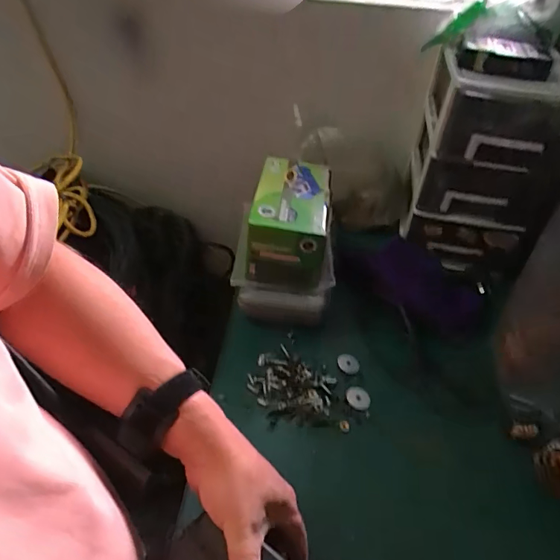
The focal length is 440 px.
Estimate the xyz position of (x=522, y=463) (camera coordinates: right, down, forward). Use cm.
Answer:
(27.4, 20.8, 50.1)

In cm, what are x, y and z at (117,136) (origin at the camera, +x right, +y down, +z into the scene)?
(-41.5, -36.6, 112.9)

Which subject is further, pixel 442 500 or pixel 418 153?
pixel 418 153

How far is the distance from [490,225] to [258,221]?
0.360 meters

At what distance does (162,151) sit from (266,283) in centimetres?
63.2

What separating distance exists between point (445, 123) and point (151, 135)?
2.509 feet

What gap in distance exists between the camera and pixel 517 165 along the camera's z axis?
0.591 meters

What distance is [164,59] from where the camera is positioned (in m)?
0.846

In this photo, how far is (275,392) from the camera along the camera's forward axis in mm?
551

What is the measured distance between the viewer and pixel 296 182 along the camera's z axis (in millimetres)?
639

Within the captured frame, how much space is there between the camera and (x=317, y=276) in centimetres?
60.9

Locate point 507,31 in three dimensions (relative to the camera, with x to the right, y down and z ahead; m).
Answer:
(0.327, -0.357, 0.636)

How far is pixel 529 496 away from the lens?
48.4cm

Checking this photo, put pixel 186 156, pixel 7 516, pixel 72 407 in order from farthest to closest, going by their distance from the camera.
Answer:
pixel 186 156
pixel 72 407
pixel 7 516

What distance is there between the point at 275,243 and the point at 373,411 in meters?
0.244

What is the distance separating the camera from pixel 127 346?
1.107 ft

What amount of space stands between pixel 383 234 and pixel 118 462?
21.34 inches

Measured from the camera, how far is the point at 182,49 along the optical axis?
0.773m

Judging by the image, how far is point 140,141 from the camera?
1.131 meters

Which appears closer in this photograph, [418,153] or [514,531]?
[514,531]

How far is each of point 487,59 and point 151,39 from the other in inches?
22.72

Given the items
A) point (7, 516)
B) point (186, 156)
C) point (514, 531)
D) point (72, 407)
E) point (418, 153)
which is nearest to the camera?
point (7, 516)

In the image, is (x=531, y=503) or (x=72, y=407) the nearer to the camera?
(x=72, y=407)
